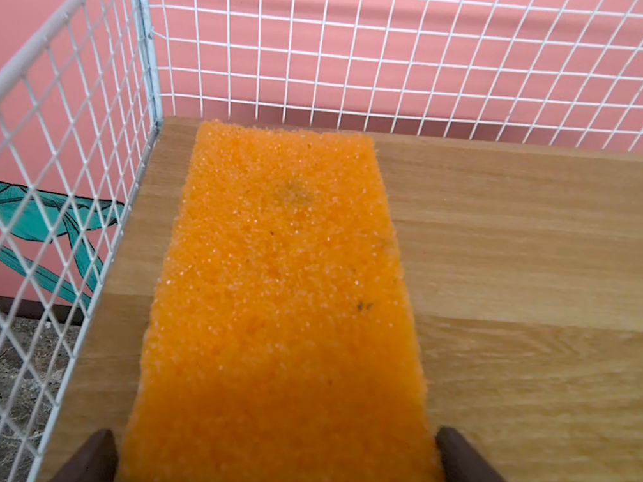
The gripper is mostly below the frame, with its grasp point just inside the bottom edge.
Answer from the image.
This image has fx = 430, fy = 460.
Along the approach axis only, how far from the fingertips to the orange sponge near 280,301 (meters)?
around 0.028 m
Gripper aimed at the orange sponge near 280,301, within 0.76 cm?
nope
